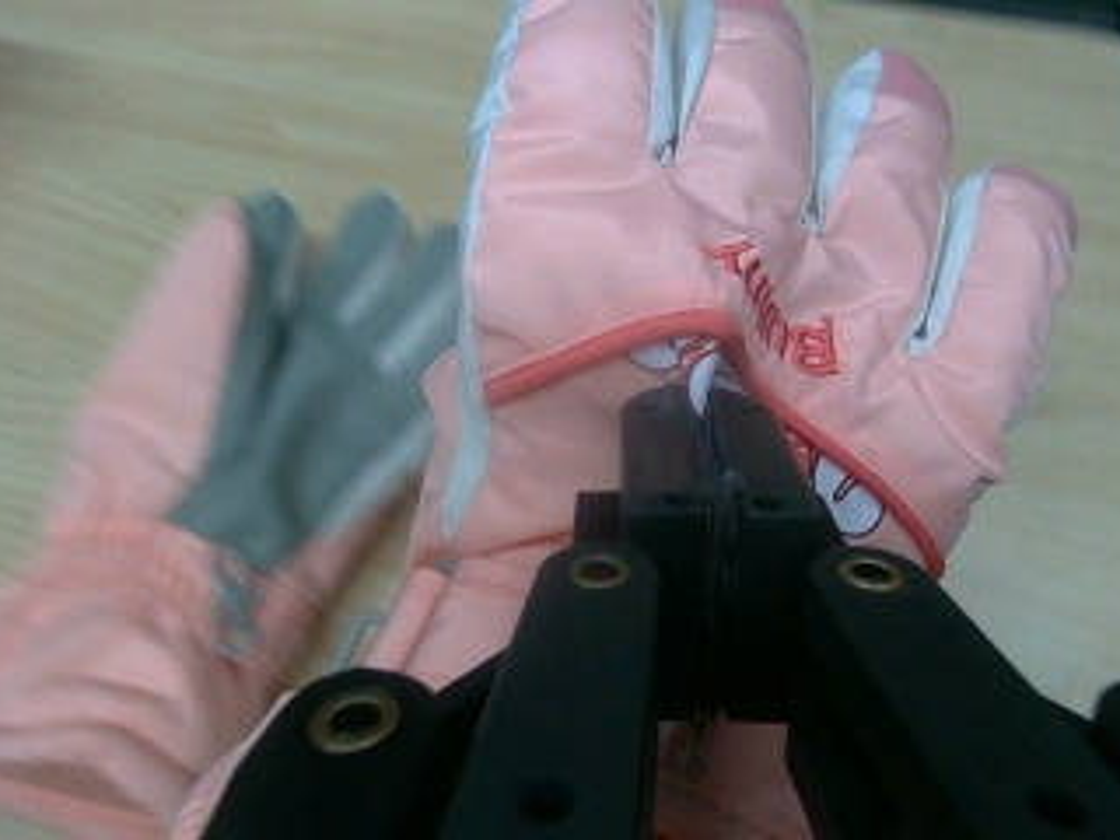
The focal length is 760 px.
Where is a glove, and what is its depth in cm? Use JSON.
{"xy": [71, 691], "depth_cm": 17.8}
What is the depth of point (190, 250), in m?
0.225
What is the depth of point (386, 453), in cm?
22.7
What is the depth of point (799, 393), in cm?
12.3
